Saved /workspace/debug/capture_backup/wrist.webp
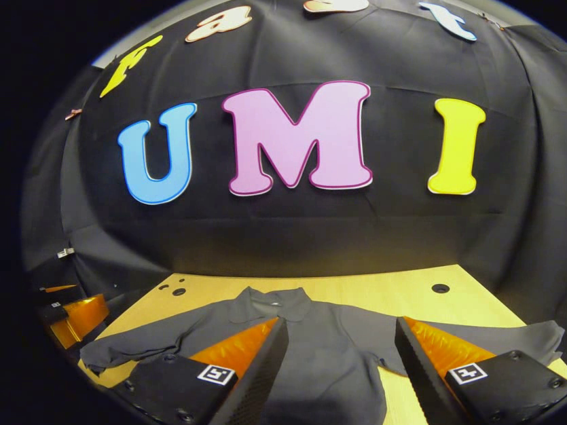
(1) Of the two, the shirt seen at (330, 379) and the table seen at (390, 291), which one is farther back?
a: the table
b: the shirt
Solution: a: the table
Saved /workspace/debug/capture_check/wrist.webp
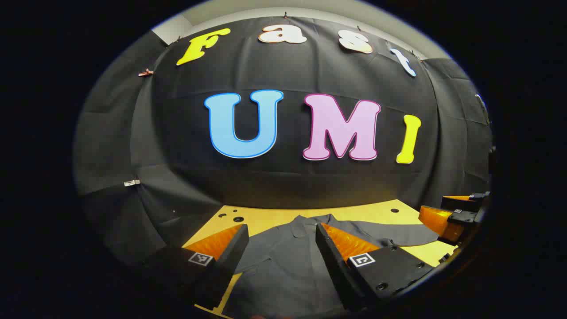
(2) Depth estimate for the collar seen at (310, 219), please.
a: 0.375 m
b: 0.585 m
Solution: b: 0.585 m
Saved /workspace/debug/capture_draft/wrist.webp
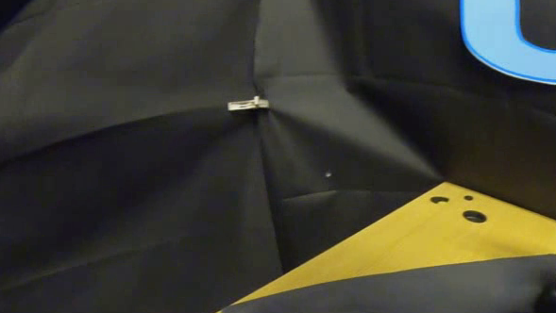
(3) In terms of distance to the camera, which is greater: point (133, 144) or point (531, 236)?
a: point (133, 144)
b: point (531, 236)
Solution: a: point (133, 144)
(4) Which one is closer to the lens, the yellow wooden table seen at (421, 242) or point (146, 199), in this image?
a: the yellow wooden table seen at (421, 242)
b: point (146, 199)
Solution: a: the yellow wooden table seen at (421, 242)
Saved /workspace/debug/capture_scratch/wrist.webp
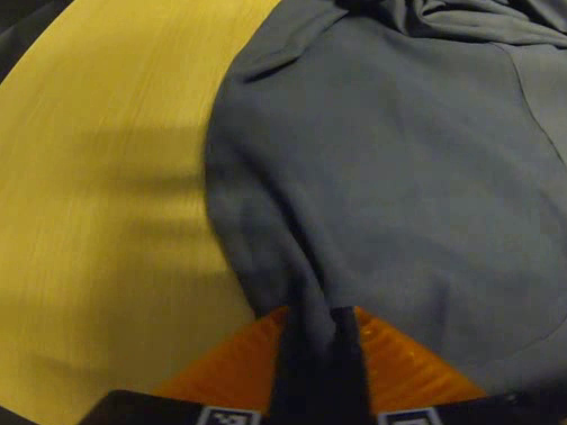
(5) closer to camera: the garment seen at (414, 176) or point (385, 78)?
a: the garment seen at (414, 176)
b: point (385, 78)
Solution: a: the garment seen at (414, 176)
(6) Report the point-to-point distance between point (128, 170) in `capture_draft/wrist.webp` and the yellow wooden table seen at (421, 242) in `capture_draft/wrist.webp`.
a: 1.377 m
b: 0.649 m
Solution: b: 0.649 m
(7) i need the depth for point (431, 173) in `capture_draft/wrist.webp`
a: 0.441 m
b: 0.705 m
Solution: b: 0.705 m
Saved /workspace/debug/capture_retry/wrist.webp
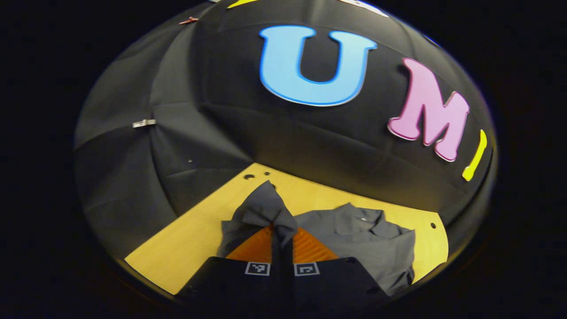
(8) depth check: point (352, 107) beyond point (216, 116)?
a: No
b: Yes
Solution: a: No
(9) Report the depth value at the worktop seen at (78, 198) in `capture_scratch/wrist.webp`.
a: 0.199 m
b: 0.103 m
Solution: a: 0.199 m
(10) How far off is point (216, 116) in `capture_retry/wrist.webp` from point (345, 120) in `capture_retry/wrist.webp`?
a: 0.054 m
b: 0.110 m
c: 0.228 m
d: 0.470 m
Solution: d: 0.470 m
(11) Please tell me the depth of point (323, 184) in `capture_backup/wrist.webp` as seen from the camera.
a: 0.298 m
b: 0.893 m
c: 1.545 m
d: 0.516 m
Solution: d: 0.516 m
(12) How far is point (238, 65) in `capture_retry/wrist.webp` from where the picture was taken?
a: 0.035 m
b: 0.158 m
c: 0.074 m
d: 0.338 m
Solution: d: 0.338 m
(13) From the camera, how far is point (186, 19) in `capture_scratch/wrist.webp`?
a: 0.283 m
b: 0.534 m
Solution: a: 0.283 m
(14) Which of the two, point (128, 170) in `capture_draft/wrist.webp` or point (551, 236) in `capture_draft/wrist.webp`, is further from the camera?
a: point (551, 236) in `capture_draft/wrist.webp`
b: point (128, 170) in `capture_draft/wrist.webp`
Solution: b: point (128, 170) in `capture_draft/wrist.webp`
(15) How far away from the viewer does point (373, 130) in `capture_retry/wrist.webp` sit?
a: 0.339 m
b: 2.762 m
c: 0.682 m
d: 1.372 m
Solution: a: 0.339 m
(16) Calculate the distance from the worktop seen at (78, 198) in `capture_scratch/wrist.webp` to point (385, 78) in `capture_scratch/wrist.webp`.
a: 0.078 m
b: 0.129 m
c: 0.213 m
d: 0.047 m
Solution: c: 0.213 m
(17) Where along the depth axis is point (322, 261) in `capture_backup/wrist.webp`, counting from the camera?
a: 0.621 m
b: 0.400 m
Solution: a: 0.621 m
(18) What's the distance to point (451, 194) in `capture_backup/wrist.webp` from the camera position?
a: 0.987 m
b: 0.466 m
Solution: b: 0.466 m
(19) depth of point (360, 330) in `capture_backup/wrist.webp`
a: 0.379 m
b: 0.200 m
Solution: a: 0.379 m
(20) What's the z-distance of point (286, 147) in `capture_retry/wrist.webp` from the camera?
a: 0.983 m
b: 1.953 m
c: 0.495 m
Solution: c: 0.495 m
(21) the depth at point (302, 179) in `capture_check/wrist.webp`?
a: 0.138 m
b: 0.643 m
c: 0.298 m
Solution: b: 0.643 m
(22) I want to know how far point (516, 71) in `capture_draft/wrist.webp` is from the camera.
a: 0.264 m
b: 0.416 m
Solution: b: 0.416 m
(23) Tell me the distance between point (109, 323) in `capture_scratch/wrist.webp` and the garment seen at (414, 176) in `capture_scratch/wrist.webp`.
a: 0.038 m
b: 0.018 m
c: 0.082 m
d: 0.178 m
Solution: d: 0.178 m
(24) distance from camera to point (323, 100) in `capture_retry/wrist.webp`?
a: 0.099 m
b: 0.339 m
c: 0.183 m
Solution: b: 0.339 m
